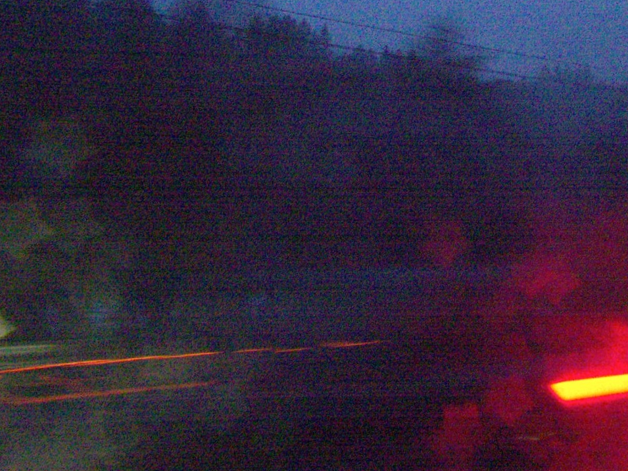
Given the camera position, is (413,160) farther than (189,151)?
No

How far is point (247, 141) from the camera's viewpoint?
3707 centimetres

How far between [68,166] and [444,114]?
1511 centimetres

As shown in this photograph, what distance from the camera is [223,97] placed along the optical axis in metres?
33.4

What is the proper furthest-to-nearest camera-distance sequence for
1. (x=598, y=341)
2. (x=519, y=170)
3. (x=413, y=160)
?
(x=413, y=160), (x=519, y=170), (x=598, y=341)

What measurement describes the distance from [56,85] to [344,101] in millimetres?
18216

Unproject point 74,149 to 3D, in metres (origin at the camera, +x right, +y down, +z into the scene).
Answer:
(-9.06, -3.20, 27.45)

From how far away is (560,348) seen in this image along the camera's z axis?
2941 millimetres

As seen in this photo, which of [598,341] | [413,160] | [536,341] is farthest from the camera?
[413,160]

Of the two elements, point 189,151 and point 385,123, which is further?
point 189,151

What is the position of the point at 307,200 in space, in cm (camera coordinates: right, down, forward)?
(-28, -198, 3966)

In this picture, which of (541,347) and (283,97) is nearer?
(541,347)

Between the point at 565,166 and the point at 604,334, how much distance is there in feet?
210

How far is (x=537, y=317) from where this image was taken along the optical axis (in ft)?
10.7

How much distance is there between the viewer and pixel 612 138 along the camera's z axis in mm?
52102

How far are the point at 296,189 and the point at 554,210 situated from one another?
24.3 m

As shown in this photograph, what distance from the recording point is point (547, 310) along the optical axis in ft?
10.5

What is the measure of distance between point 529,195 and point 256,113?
1570cm

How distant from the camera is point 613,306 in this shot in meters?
3.06

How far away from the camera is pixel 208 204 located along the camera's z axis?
35772mm

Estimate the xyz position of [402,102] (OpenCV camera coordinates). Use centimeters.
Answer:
(383, -545, 2761)

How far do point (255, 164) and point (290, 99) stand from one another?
5.05m

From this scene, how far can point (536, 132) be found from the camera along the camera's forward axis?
65.3 meters
